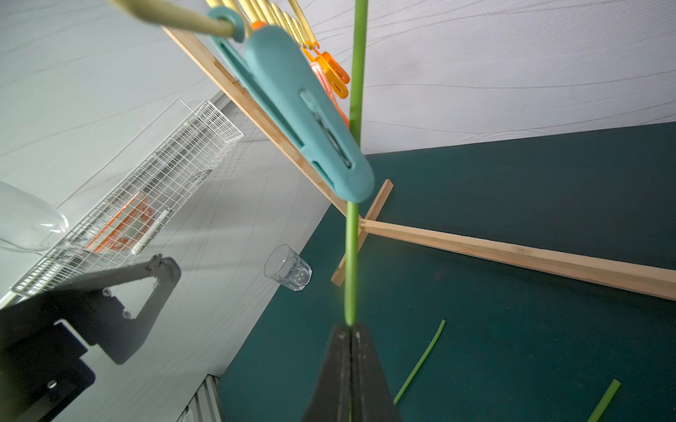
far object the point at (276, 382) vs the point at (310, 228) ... point at (310, 228)
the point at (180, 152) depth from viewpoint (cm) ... 50.9
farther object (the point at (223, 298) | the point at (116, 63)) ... point at (223, 298)
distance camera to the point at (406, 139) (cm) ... 68.4
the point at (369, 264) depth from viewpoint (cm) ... 51.2
